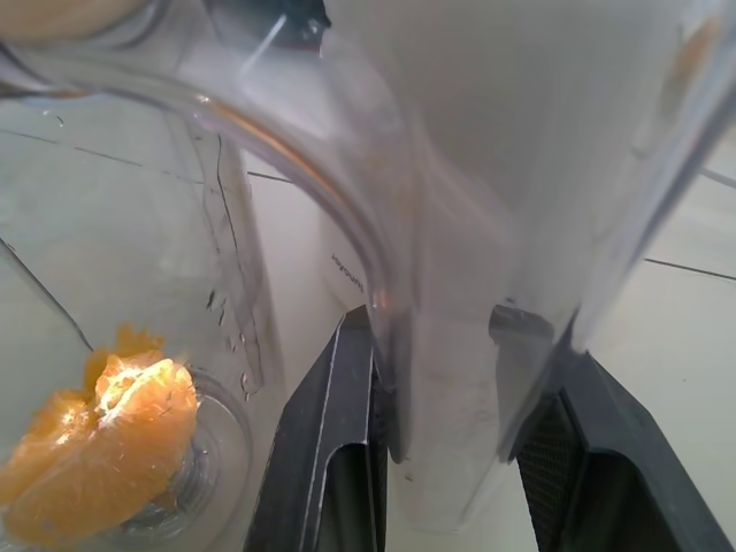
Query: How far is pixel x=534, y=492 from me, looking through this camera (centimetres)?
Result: 7.2
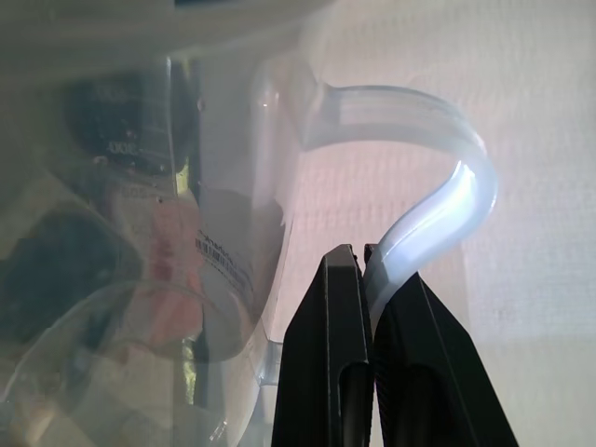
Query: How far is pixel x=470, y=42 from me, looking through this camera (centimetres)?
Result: 21.2
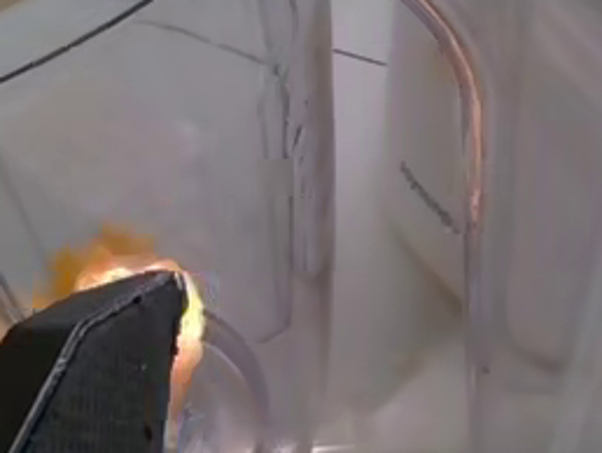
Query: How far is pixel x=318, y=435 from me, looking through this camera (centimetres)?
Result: 22.6
